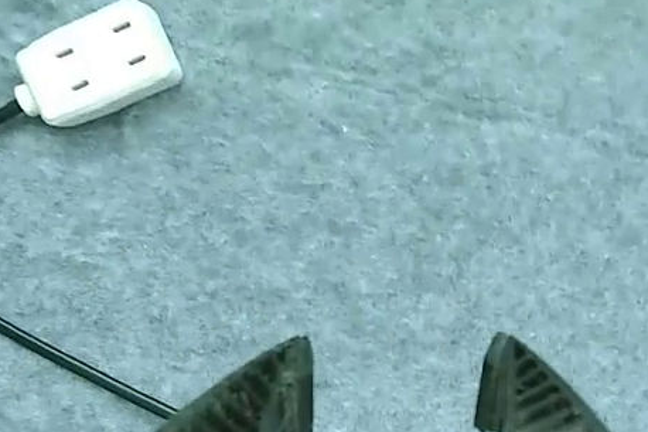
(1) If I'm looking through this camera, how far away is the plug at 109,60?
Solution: About 0.219m.
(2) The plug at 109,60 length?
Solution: About 0.059m.
